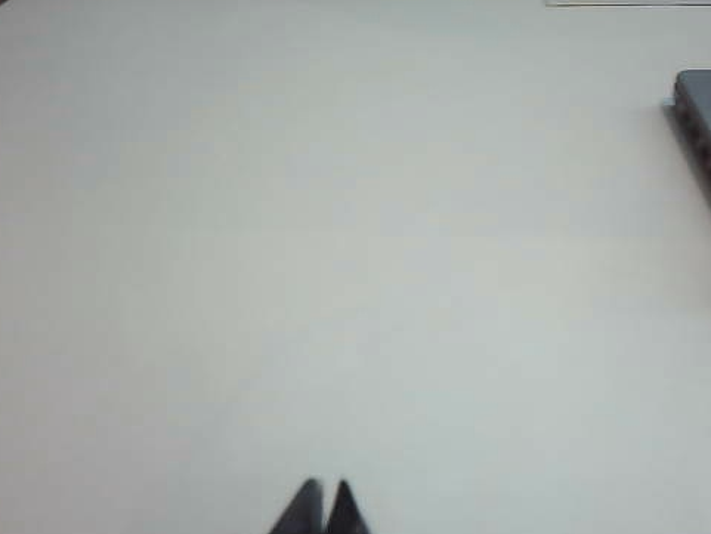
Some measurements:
how far away is the spot at pixel <470, 148> from the camera in this shot
Answer in metres. Number only.
=> 0.398
how far away is the spot at pixel <345, 21> from the camera in this shot
Answer in metres. Number only.
=> 0.569
how far away is the spot at pixel <566, 472> from the camera in this shot
Answer in metres. Number only.
=> 0.230
how far away is the spot at pixel <698, 469> from the camera in this shot
Answer in metres. Number only.
=> 0.227
how far away is the spot at pixel <306, 262> from the camera in this shot
Answer in metres. Number only.
=> 0.326
how far away is the spot at pixel <442, 428> from the camera in this shot
Answer in metres. Number only.
=> 0.248
